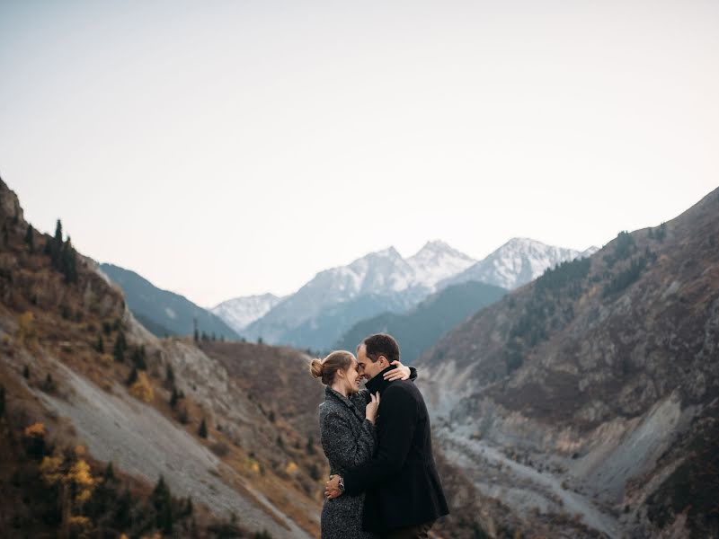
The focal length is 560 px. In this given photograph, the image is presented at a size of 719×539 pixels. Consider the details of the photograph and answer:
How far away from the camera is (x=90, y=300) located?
252 ft

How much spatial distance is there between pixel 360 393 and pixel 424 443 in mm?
1201

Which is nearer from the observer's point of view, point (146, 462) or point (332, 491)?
point (332, 491)

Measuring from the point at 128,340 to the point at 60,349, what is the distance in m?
14.6

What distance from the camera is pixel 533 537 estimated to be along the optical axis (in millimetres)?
69685

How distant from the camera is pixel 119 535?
1503 inches

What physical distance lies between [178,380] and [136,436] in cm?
2553

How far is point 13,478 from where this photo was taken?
38123mm

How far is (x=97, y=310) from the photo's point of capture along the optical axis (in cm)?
7678

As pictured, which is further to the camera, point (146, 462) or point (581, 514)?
point (581, 514)

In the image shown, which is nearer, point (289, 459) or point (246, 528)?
point (246, 528)

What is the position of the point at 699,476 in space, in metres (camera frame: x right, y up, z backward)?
(39.67, -24.17, -64.64)

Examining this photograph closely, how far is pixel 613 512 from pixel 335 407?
270 feet

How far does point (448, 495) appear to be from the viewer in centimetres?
7762

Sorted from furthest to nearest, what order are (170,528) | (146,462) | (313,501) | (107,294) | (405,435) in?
(107,294)
(313,501)
(146,462)
(170,528)
(405,435)

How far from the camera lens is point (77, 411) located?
165ft

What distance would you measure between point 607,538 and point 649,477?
15146mm

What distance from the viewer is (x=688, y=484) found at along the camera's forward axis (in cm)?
6498

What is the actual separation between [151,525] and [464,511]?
46.8 m

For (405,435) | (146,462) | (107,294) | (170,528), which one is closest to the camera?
(405,435)

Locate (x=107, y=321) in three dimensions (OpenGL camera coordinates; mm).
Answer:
(-33372, -6872, -75604)

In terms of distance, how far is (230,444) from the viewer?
235 feet

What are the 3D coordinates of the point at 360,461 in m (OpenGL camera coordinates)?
(0.02, -2.65, -7.79)
